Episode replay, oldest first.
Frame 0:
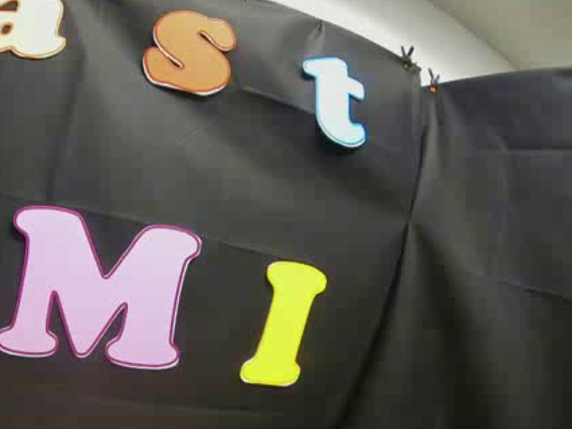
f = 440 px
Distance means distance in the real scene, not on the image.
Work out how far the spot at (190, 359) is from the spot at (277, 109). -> The spot at (190, 359) and the spot at (277, 109) are 0.633 metres apart.
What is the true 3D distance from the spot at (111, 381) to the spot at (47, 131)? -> The spot at (111, 381) and the spot at (47, 131) are 0.554 metres apart.
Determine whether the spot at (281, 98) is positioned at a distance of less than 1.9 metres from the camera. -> Yes
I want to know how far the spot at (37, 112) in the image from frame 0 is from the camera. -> The distance from the camera to the spot at (37, 112) in the image from frame 0 comes out to 0.700 metres.
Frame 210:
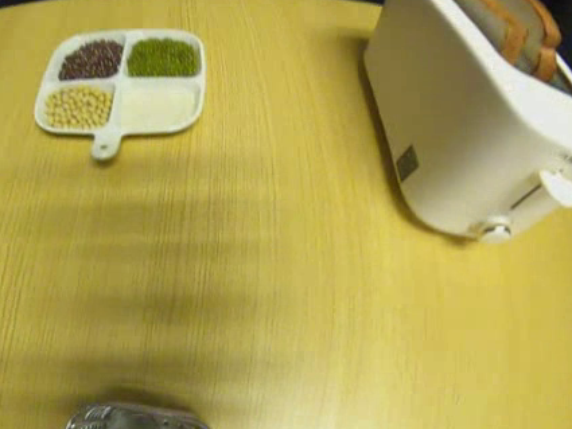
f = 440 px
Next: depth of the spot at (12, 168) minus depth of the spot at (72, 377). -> The spot at (12, 168) is more remote from the camera than the spot at (72, 377) by 0.082 metres.
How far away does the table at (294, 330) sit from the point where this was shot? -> The table at (294, 330) is at a depth of 0.293 metres.
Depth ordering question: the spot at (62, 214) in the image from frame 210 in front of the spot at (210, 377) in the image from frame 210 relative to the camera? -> No
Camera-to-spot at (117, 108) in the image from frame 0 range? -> The distance between the lens and the spot at (117, 108) in the image from frame 0 is 0.781 metres.
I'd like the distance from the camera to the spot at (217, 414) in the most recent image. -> From the lens, the spot at (217, 414) in the most recent image is about 0.258 metres away.
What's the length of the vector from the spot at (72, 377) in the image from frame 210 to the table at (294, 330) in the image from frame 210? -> The distance separating the spot at (72, 377) in the image from frame 210 and the table at (294, 330) in the image from frame 210 is roughly 0.160 metres.
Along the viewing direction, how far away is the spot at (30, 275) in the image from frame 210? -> The spot at (30, 275) in the image from frame 210 has a depth from the camera of 0.290 metres.
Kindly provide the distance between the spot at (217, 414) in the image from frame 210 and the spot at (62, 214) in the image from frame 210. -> Going straight from the spot at (217, 414) in the image from frame 210 to the spot at (62, 214) in the image from frame 210 covers 0.214 metres.
